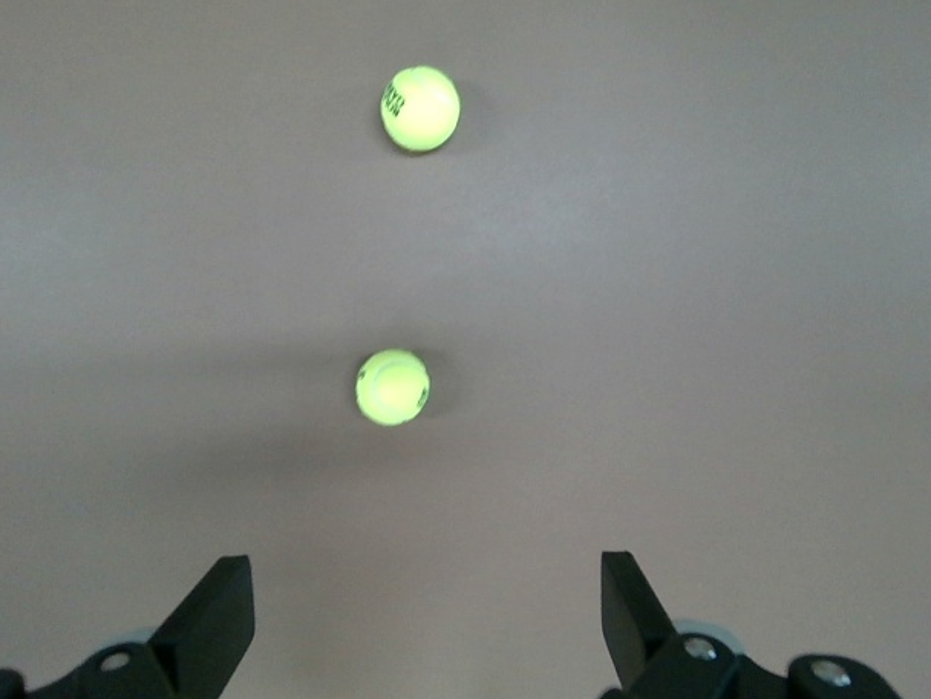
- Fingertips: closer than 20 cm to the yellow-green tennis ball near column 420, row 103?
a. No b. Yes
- a.
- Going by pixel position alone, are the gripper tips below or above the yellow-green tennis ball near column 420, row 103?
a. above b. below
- b.
